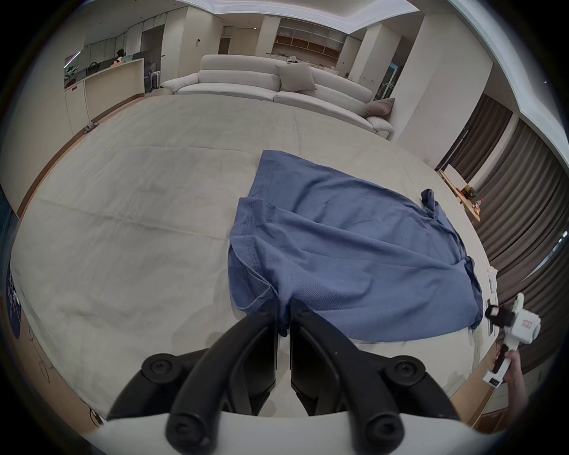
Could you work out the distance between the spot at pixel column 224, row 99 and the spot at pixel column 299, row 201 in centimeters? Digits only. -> 69.3
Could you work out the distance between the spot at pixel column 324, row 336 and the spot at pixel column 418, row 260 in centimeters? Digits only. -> 24.1
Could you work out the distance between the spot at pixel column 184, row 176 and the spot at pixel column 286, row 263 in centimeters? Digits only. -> 23.6
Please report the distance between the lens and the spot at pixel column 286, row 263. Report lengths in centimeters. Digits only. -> 15.3
